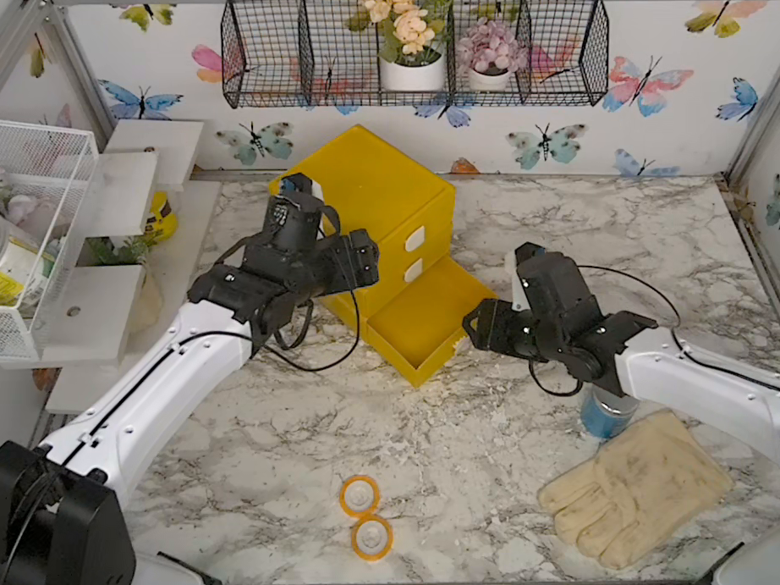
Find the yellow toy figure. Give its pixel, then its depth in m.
(162, 219), 1.079 m
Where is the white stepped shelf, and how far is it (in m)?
(140, 253), 0.958 m
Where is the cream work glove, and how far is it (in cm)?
(612, 502), 84.7 cm
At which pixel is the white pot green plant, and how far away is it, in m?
(96, 251), 0.966 m
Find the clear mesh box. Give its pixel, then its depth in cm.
(23, 193), 76.2 cm
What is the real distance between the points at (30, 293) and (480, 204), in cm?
76.1
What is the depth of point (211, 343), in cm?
53.4
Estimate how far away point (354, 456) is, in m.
0.896
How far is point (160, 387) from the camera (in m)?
0.493
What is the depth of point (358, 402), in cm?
94.6
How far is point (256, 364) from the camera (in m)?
0.983
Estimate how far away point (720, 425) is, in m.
0.543
